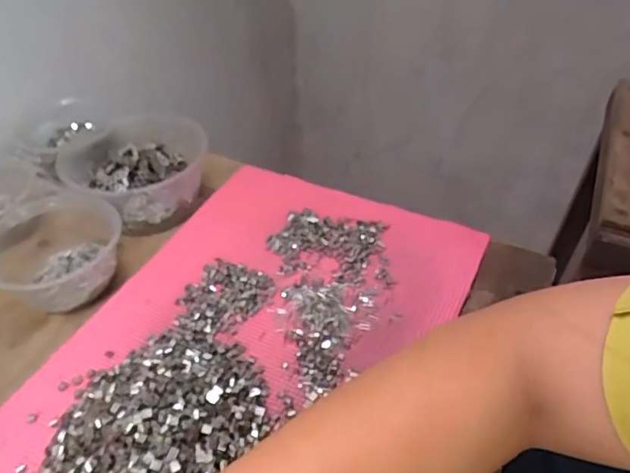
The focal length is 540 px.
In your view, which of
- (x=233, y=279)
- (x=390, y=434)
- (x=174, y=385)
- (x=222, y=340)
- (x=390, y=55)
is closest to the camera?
(x=390, y=434)

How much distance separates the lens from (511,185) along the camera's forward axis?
4.057 ft

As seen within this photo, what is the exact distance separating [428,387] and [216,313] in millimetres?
220

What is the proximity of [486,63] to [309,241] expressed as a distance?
2.460 feet

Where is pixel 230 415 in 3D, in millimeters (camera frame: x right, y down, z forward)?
(-57, 121, 369)

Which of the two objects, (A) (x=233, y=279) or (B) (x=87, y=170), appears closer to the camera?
(A) (x=233, y=279)

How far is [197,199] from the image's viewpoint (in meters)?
0.566

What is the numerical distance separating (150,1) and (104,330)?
0.864 meters

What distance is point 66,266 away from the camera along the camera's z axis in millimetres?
506

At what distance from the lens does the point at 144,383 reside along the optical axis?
377 millimetres

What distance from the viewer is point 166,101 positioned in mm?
1288

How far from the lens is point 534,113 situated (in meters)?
1.054

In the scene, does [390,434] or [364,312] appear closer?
[390,434]

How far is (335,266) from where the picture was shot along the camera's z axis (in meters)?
0.482

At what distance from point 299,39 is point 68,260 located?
883 millimetres

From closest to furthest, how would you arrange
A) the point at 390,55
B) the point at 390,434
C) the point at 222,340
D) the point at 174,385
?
the point at 390,434 < the point at 174,385 < the point at 222,340 < the point at 390,55

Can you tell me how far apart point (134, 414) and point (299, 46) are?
105.6 cm

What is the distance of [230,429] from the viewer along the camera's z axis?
36.4 cm

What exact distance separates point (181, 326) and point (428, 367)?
0.758ft

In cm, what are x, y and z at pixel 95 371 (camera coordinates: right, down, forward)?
(-16.7, 10.2, 41.3)

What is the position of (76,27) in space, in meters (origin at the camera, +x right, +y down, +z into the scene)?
(-0.487, -0.426, 1.109)

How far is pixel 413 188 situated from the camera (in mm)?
1713

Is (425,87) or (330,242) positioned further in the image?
(425,87)
